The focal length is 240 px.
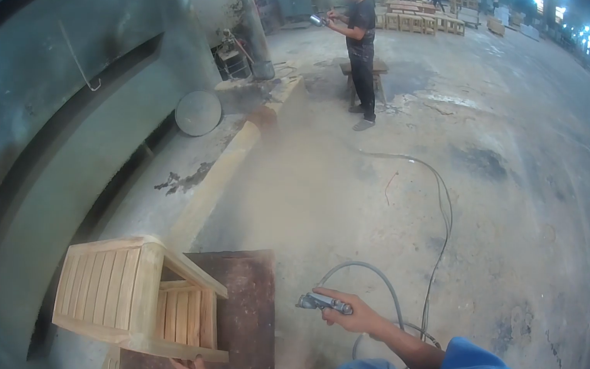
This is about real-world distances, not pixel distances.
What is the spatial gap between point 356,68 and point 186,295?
2.194 meters

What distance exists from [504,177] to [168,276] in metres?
2.751

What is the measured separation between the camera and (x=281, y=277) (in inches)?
59.22

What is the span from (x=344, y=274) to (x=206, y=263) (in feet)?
2.960

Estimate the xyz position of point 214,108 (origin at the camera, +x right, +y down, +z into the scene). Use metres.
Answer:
(-1.029, -0.988, 2.830)

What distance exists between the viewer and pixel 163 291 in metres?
0.756

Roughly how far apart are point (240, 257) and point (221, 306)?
22.4 cm

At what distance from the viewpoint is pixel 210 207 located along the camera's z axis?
4.776ft

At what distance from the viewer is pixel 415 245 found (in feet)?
4.756

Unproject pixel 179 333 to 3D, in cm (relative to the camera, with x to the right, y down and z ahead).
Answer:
(-40.0, 51.9, 63.5)

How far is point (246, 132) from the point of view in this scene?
1.849m

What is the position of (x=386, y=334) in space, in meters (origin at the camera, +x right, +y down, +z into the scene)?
(0.174, 0.278, 0.355)

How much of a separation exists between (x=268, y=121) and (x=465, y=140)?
6.713 ft

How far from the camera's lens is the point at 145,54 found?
194.5 cm

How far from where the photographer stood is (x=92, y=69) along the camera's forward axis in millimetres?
1269

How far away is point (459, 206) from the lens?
1.523 metres

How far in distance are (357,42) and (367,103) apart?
2.084 feet

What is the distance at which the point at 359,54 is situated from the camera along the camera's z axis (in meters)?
1.860
